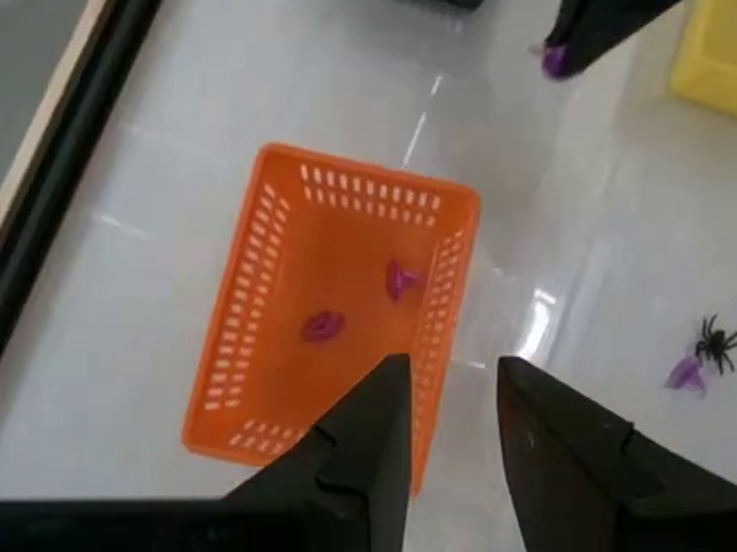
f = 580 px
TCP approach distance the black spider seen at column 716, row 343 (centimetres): 21
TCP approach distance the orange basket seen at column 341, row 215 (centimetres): 23
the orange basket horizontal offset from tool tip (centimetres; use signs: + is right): -5
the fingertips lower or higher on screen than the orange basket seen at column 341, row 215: lower
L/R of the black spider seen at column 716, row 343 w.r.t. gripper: right
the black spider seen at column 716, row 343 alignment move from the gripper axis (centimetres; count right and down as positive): 17, 9
